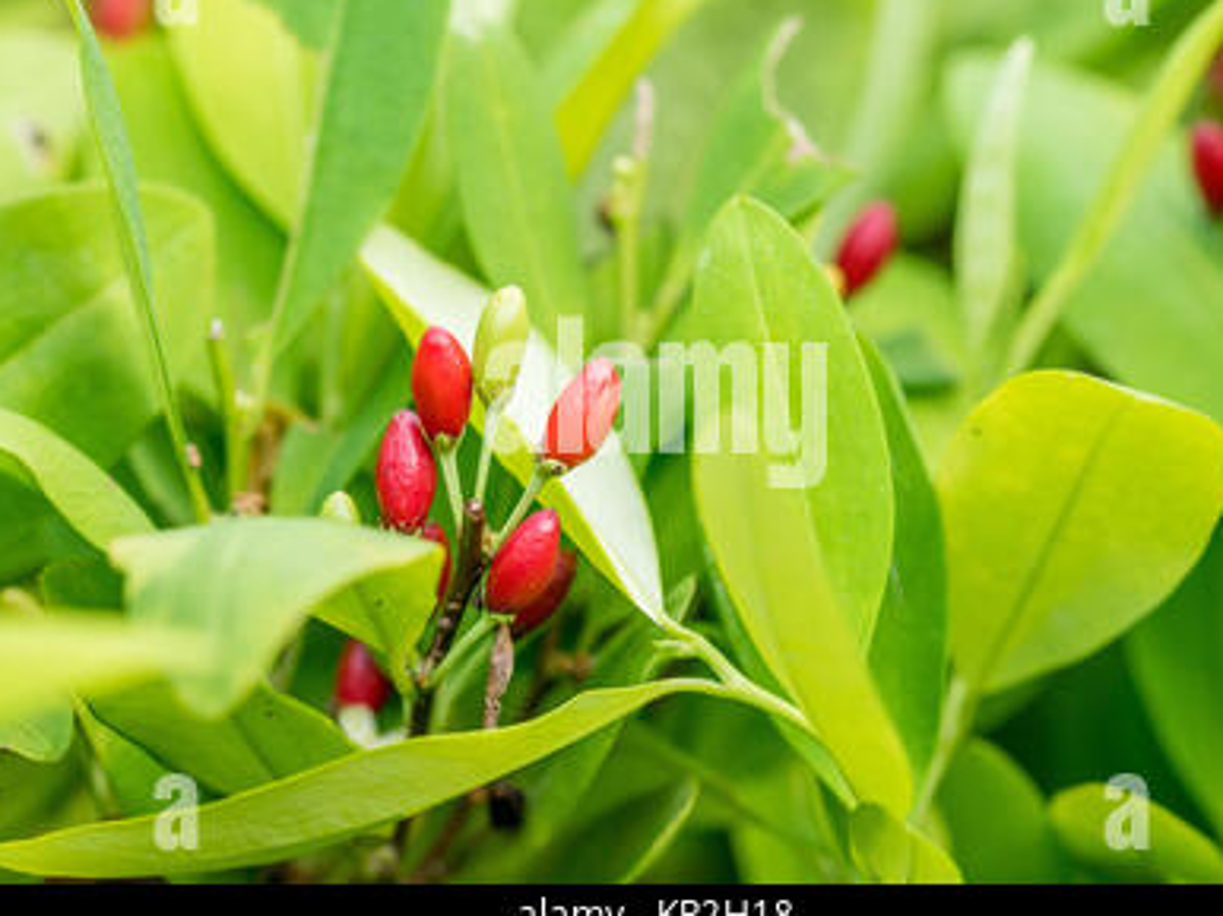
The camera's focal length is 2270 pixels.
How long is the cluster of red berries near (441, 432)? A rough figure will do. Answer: 0.03 m
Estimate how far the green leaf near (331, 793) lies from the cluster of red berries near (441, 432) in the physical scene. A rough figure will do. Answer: 0.03 m
